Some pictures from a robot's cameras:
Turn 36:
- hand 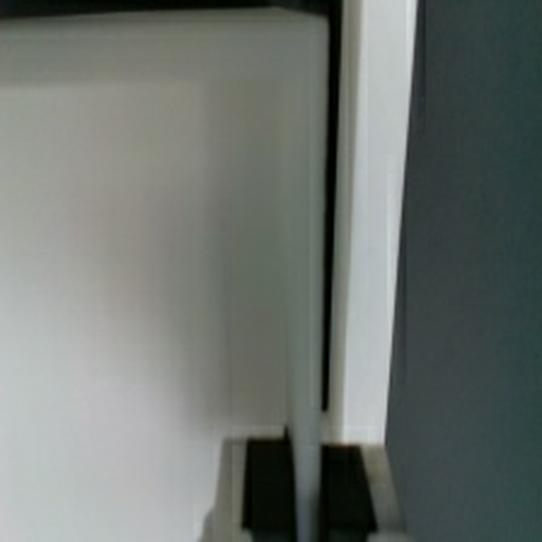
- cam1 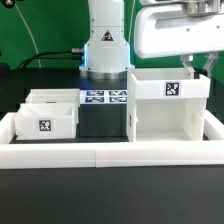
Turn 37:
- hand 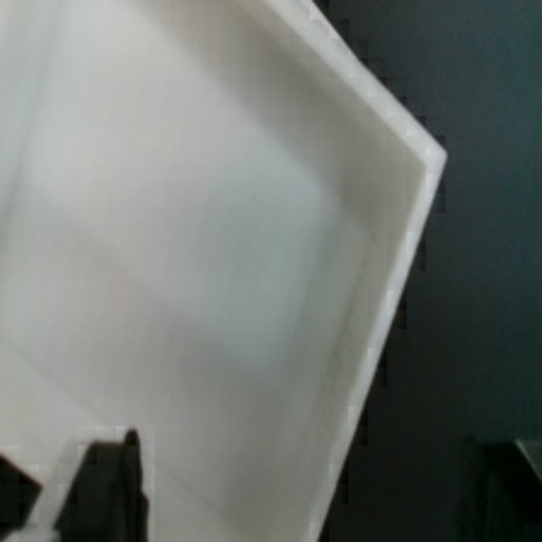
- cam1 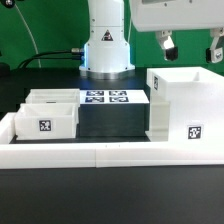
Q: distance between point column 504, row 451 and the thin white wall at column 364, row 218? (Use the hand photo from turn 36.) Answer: I get 13.2 cm.
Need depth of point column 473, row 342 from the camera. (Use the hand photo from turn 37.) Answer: Roughly 20.1 cm.
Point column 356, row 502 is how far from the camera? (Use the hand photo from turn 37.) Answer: Somewhere near 20.6 cm.
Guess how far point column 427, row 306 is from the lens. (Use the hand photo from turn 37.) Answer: I'd estimate 19.7 cm.
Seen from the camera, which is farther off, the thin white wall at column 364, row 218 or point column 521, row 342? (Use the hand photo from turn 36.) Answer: Point column 521, row 342 lies farther out.
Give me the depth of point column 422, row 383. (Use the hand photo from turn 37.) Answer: Maybe 20.2 cm.
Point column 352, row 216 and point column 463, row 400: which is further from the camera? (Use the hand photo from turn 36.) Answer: Point column 463, row 400, it's more distant.
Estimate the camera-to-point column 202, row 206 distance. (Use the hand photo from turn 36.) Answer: I'd estimate 9.3 cm.
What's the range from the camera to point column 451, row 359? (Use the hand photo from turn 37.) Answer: Around 20.1 cm.
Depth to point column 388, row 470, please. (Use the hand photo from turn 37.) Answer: 20.5 cm.
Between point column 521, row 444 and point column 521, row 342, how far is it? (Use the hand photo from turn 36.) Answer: It's about 3.8 cm.
